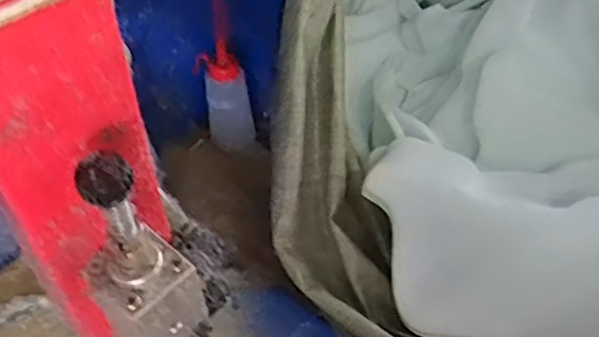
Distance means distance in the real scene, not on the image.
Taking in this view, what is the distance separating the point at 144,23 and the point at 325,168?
0.231 m

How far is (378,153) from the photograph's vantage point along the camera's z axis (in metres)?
0.621

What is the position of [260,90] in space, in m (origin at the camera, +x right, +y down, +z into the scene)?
(-0.044, -0.083, 0.694)

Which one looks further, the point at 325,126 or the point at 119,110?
the point at 325,126

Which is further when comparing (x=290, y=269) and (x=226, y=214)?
(x=226, y=214)

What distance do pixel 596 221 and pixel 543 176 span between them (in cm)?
7.7

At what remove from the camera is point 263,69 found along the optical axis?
0.676 metres

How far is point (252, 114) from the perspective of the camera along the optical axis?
27.93 inches

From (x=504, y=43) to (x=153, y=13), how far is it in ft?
1.151

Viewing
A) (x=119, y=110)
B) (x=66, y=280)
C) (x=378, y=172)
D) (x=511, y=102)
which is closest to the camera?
(x=119, y=110)

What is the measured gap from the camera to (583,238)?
544mm

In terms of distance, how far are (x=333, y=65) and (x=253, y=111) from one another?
0.538 feet

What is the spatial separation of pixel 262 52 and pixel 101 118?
45.8 centimetres

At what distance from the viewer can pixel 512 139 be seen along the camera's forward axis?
645 mm

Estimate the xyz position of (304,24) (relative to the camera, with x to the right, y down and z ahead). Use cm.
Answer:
(0.3, -11.8, 53.8)

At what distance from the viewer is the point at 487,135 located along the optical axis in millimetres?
646

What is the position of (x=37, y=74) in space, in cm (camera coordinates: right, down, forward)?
(-8.0, -2.8, 18.9)

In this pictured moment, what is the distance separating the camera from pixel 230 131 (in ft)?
2.303

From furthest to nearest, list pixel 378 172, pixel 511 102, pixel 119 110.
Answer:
1. pixel 511 102
2. pixel 378 172
3. pixel 119 110

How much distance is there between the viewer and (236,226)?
646mm

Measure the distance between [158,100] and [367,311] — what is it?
13.00 inches

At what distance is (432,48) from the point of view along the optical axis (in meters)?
0.699
